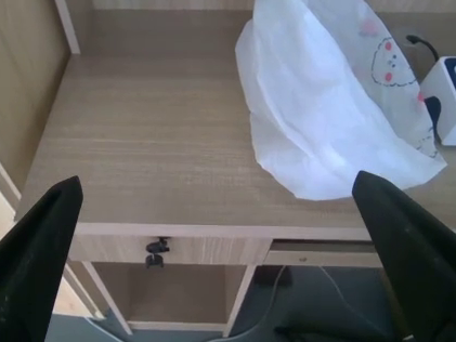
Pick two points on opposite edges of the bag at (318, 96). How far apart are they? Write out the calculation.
Real size ≈ 22.4 cm
Edges: (249, 110), (414, 78)
Size in pixels = √((414 − 249)² + (110 − 78)²) = 168 px
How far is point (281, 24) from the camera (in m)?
0.43
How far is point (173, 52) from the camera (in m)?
0.60
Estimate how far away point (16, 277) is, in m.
0.09
